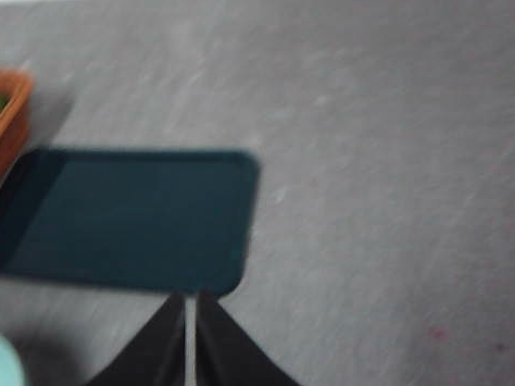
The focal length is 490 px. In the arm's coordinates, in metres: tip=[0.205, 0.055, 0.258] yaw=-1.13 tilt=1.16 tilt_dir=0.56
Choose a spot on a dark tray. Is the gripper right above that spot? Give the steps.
Dark tray: pixel (120, 218)
Where the gripper would land: below the image
Error right in the image ≈ -0.122 m
Error up in the image ≈ 0.240 m
Image right, in the arm's axes = (cos(yaw), sin(yaw)) = (cos(-1.13), sin(-1.13)) = (0.427, -0.904)
Image up, in the arm's axes = (-sin(yaw), cos(yaw)) = (0.904, 0.427)
Move = error right × image right + error up × image up = -0.122 × (0.427, -0.904) + 0.240 × (0.904, 0.427) = (0.165, 0.213) m
Target = tip + move = (0.205, 0.055) + (0.165, 0.213) = (0.370, 0.268) m
Length of the move = √(0.165² + 0.213²) = 0.269 m
Lined up (within 0.02 m)? 0.269 ≥ 0.02, so no
